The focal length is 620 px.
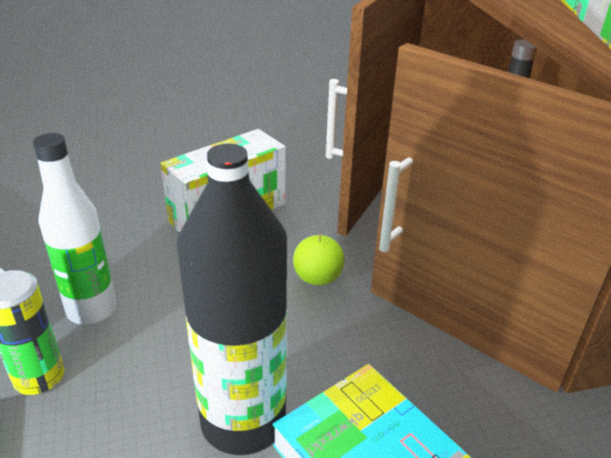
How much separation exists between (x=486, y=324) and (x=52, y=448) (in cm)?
46.8

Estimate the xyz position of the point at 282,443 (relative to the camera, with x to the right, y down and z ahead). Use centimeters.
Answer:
(-2.2, 20.5, 59.1)

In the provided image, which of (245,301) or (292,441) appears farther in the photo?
(292,441)

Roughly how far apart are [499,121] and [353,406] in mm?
305

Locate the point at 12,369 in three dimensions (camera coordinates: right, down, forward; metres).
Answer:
(-0.295, 0.141, 0.624)

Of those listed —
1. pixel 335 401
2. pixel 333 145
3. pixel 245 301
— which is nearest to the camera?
pixel 245 301

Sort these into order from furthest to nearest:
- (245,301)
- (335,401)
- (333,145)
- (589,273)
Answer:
1. (333,145)
2. (335,401)
3. (589,273)
4. (245,301)

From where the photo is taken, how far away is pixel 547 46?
2.067ft

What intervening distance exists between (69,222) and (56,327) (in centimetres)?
15.3

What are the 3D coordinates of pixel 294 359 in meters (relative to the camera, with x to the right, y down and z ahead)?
(-0.013, 0.147, 0.700)

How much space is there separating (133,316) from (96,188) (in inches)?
11.85

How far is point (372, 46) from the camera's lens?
2.457 ft

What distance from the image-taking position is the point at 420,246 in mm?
697

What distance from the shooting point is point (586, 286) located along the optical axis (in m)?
0.58

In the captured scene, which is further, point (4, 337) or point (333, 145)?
point (333, 145)

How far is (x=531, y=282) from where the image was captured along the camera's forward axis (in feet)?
2.04

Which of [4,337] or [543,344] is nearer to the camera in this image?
[4,337]

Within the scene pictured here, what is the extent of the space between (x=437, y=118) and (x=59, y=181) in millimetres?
386

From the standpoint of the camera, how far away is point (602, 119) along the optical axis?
1.652 ft

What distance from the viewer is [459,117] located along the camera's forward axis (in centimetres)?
58.9

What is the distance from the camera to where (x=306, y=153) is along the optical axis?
1070 mm

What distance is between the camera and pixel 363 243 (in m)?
0.87

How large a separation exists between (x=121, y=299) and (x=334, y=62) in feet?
2.73
